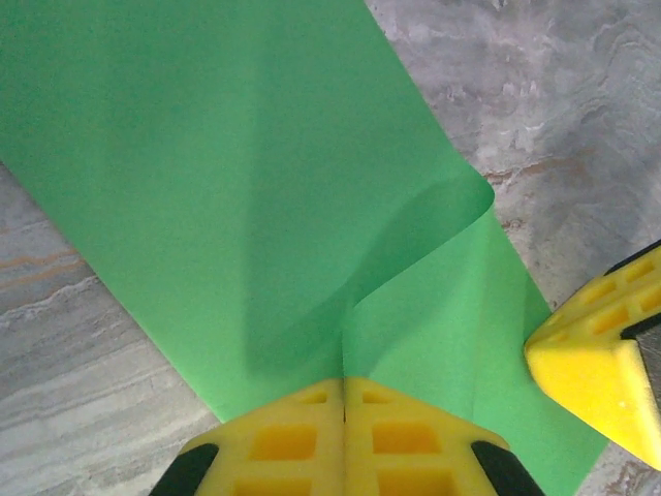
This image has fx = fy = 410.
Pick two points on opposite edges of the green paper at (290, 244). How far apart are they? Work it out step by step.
Actual span ≈ 9.6 cm
Edges: (162, 351), (436, 124)
Apparent span = √((436 − 162)² + (351 − 124)²) = 356 px
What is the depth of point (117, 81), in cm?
8.9
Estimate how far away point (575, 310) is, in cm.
12.2
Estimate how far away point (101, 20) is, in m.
0.09
